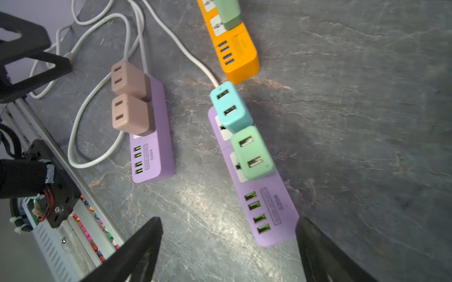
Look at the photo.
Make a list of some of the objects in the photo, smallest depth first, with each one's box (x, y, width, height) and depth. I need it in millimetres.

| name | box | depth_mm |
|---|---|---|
| green plug adapter | [231, 125, 44, 55] | 133 |
| turquoise plug adapter | [210, 81, 43, 53] | 146 |
| purple power strip | [208, 107, 91, 140] | 159 |
| pink plug adapter | [112, 94, 43, 42] | 193 |
| pink plug adapter | [111, 61, 40, 41] | 204 |
| orange power strip | [198, 0, 62, 85] | 213 |
| purple power strip | [129, 74, 46, 110] | 218 |

